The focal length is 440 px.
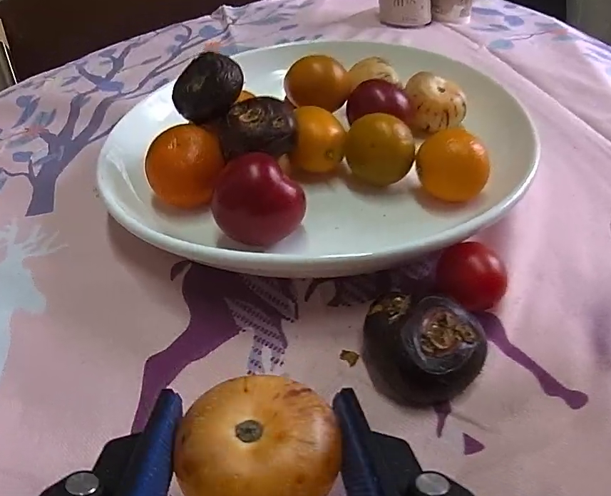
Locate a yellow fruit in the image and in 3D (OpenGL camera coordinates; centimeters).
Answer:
[259, 448], at (-1.0, -4.6, -9.3)

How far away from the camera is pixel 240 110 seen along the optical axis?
0.210m

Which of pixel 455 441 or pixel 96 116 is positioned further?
pixel 96 116

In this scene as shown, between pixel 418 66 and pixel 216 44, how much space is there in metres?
0.271

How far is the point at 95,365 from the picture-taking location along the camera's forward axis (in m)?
0.169

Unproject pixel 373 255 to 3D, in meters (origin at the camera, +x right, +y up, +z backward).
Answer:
(0.024, -0.002, -0.155)

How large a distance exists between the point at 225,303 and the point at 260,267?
3.8cm

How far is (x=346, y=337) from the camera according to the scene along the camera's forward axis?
0.569ft

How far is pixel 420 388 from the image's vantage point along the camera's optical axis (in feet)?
0.458

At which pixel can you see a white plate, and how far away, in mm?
(496,209), 167 mm

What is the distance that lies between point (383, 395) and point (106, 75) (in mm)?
484

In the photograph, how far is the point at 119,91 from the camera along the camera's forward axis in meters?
0.413

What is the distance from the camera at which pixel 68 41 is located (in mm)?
960

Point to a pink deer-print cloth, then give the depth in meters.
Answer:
[34, 366], 0.168 meters

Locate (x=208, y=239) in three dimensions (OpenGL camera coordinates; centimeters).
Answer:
(-4.6, 0.5, -20.7)

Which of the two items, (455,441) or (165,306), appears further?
(165,306)

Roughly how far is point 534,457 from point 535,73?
1.173ft

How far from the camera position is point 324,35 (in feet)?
1.511

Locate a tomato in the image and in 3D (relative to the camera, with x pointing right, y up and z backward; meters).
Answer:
[471,275], at (0.065, -0.010, -0.164)

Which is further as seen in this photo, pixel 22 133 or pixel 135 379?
pixel 22 133

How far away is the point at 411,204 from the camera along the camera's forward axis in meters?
0.218
